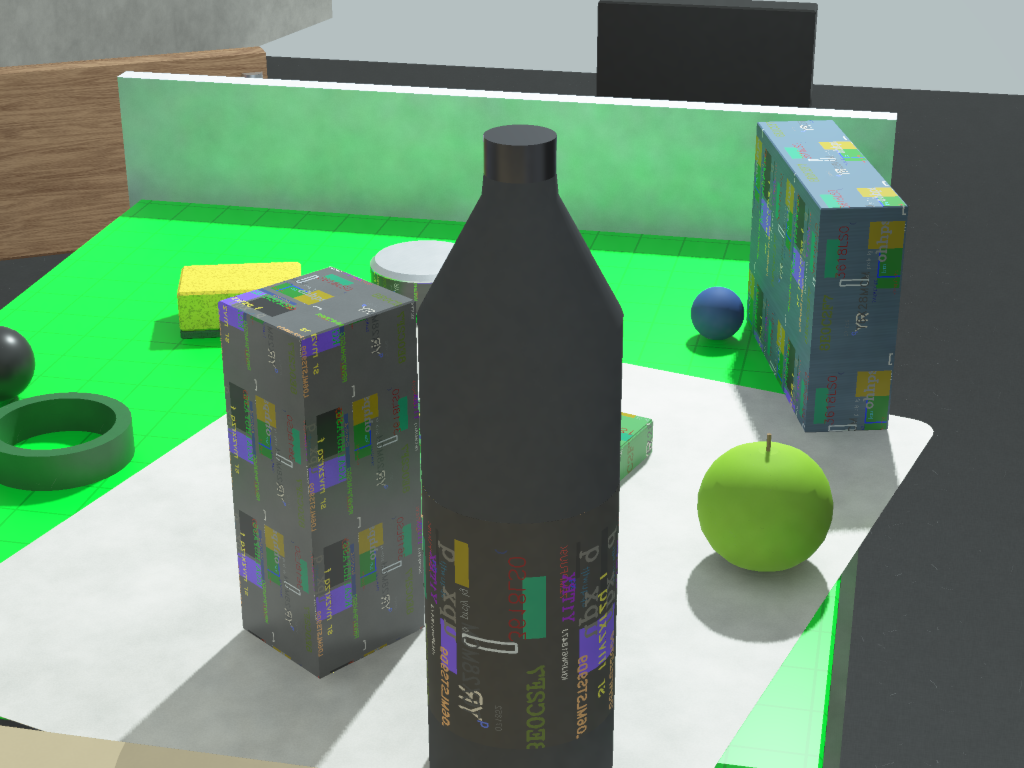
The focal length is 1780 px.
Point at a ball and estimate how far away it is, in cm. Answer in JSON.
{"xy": [717, 313], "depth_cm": 130.2}
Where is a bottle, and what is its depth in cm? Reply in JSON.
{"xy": [520, 477], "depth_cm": 74.2}
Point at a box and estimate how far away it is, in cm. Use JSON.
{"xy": [325, 465], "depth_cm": 87.7}
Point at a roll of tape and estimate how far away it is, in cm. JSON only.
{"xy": [68, 460], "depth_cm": 110.6}
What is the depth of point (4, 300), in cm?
384.1
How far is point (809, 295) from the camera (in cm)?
115.4
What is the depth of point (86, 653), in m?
0.943
